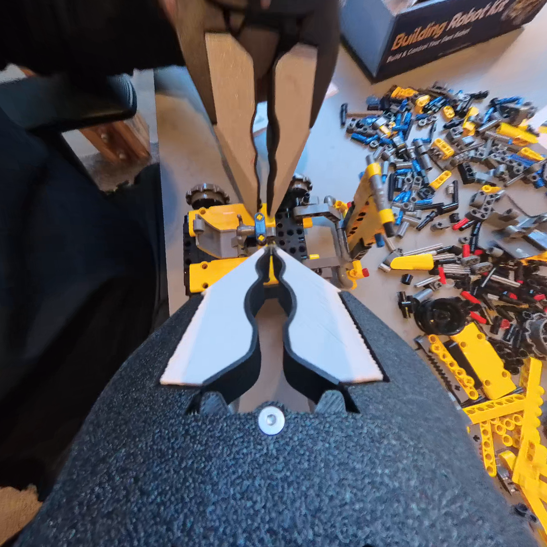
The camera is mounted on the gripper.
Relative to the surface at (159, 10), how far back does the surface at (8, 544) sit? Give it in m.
0.058 metres
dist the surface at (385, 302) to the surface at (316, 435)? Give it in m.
0.186 metres
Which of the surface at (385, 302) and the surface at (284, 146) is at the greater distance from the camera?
The surface at (385, 302)
